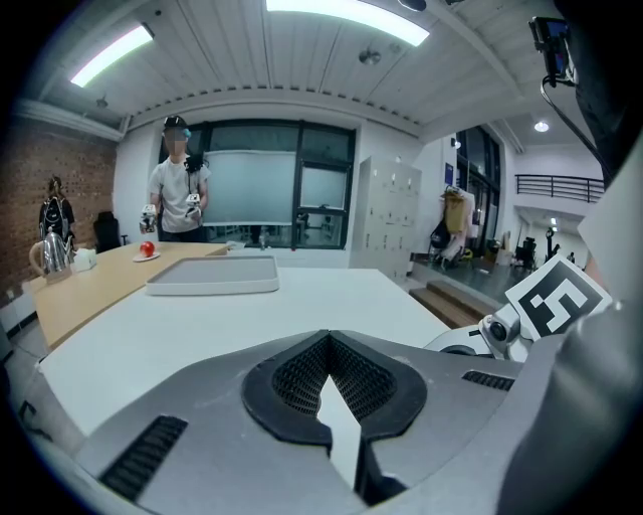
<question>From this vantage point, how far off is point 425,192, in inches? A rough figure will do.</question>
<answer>Looks like 100 in.</answer>
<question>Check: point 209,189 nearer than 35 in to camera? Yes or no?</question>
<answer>no</answer>
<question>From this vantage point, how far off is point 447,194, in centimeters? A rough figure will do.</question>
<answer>That's 223 cm.</answer>
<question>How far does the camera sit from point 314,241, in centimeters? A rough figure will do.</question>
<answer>About 271 cm.</answer>
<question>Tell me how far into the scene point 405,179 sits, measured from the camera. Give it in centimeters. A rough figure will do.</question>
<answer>The depth is 192 cm.</answer>
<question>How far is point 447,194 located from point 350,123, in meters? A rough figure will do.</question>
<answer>Looks like 2.12 m.</answer>
